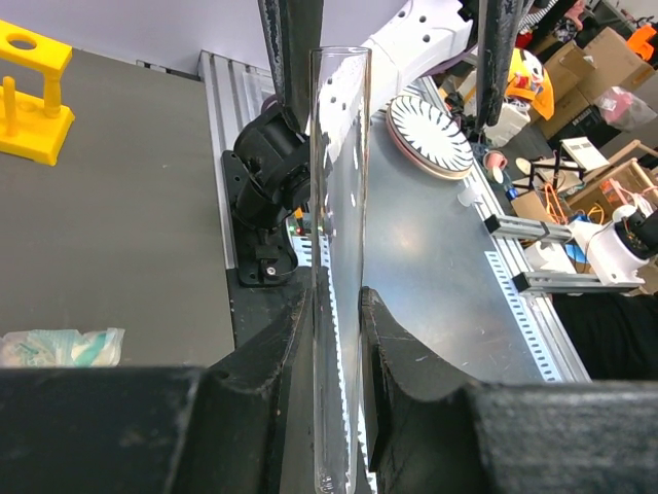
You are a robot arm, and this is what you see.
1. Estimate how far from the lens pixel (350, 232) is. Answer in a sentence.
From where the picture was taken, pixel (350, 232) is about 13.3 centimeters away.
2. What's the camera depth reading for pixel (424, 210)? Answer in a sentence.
In this image, the depth of pixel (424, 210) is roughly 69.7 centimeters.
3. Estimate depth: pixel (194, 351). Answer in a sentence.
From the viewpoint of this photo, pixel (194, 351) is 38.3 centimeters away.
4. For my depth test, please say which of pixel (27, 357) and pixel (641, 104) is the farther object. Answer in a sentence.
Checking pixel (27, 357) against pixel (641, 104), the farther from the camera turns out to be pixel (641, 104).
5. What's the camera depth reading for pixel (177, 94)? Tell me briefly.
The distance from the camera to pixel (177, 94) is 55.8 centimeters.
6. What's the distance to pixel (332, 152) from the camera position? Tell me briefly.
By my estimate, pixel (332, 152) is 12.8 centimeters from the camera.
